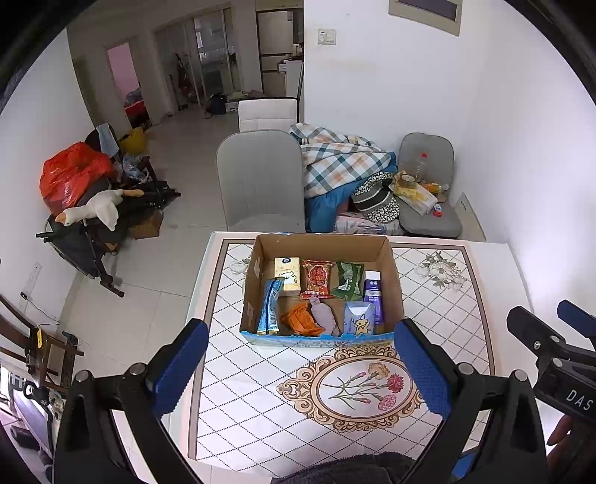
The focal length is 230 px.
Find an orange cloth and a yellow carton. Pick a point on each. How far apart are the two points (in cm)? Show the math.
Orange cloth: pixel (301, 319), depth ≈ 48.2 cm
Yellow carton: pixel (287, 274), depth ≈ 54.7 cm
Gap in the image plane ≈ 9.7 cm
Depth gap = 54.7 - 48.2 = 6.5 cm
Total distance = √(gap in the image plane² + depth gap²) = √(9.7² + 6.5²) = 11.7 cm
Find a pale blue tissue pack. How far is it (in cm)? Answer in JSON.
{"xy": [358, 318], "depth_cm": 49.5}
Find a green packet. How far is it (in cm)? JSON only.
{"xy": [349, 280], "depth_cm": 53.0}
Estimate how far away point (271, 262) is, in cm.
61.9
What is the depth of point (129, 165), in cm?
150.9
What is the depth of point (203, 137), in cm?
261.5
